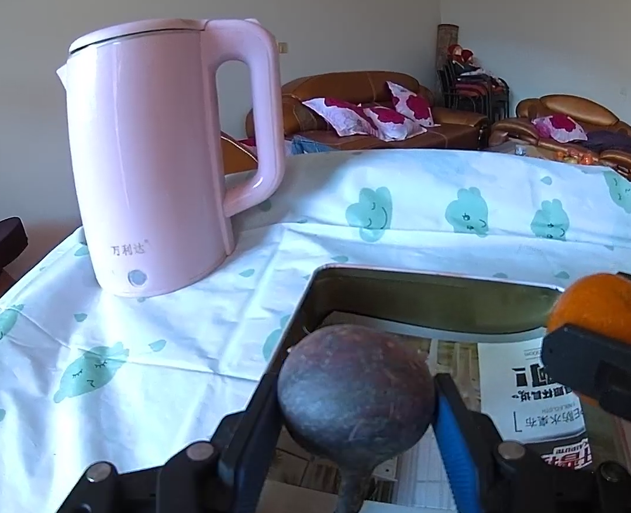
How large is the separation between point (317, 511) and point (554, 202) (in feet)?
1.161

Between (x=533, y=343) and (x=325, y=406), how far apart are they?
0.526 feet

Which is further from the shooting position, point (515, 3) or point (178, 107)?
point (515, 3)

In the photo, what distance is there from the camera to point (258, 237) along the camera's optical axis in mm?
341

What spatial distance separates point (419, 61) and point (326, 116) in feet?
7.154

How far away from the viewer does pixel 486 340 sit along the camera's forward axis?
19.6 cm

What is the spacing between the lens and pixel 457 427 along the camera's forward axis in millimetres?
79

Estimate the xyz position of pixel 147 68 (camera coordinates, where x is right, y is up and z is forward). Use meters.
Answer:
(-0.123, 0.136, 0.211)

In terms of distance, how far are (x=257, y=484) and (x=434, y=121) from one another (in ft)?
10.855

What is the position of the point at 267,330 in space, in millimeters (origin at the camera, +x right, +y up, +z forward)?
(-32, -47, 228)

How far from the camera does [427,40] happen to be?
11.559 ft

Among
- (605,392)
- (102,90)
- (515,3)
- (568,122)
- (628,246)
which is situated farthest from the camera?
(515,3)

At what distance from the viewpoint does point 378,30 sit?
2960mm

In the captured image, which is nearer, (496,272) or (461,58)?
(496,272)

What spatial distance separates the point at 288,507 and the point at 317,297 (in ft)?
0.374

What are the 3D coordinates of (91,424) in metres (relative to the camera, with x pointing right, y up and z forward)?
(-0.136, -0.094, 0.164)

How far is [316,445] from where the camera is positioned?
0.290ft

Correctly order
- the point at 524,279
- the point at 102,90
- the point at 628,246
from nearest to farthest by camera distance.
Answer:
1. the point at 102,90
2. the point at 524,279
3. the point at 628,246

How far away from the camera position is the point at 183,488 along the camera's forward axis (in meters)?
0.061

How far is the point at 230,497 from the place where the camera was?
0.212ft

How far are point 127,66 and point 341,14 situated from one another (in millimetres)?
3128

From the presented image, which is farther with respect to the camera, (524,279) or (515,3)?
(515,3)

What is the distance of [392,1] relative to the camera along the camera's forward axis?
2.945 m
